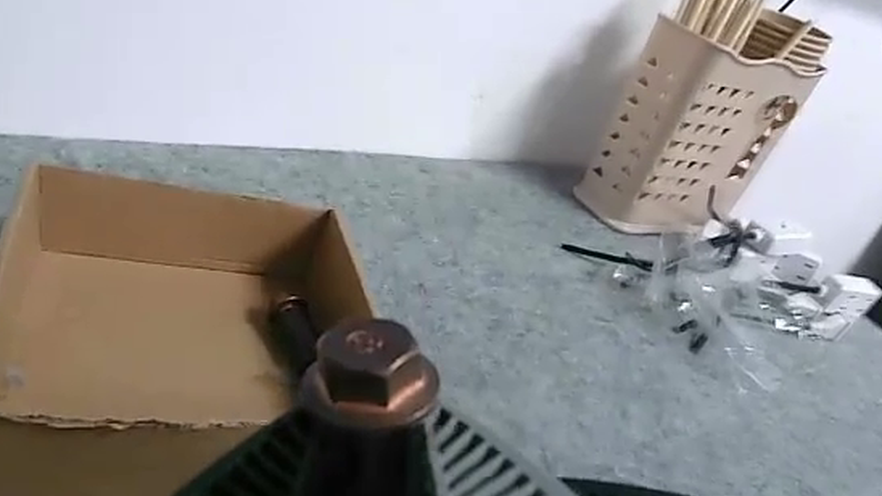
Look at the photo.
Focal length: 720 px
### Please report the distance between the lens and the perforated holder.
Around 575 mm.

### Is the box nearer the camera than the copper bolt, or is it the reverse?
It's the copper bolt.

### Width across the perforated holder, please.
About 133 mm.

